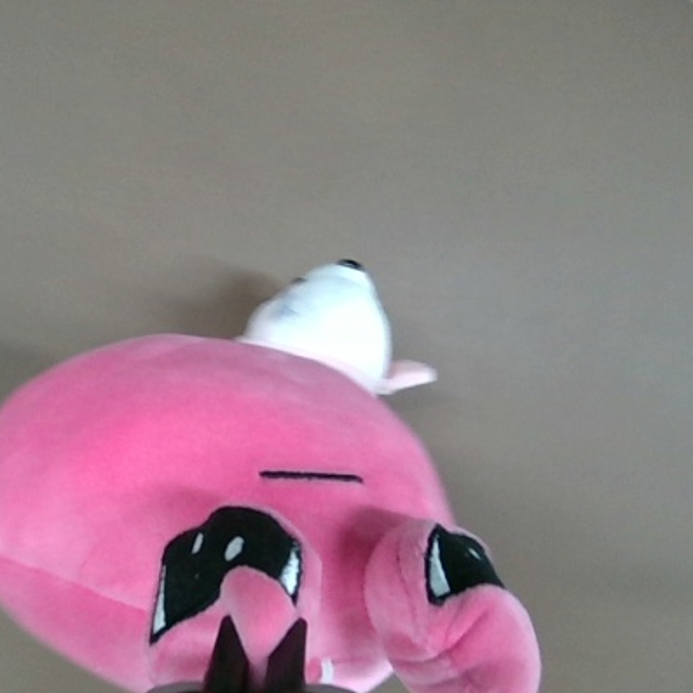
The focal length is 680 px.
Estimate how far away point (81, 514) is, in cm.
19.9
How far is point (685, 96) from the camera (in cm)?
66.5
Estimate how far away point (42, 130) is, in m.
0.533
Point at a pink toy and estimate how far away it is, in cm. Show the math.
Pixel: (168, 484)
Opposite edges: (40, 638), (441, 488)
Size in the image = √((441 - 40)² + (638 - 488)²) = 428 px
Real size ≈ 13.3 cm
Distance from the camera = focal length × real size / size in the image = 680 × 13.3 / 428 = 21.1 cm
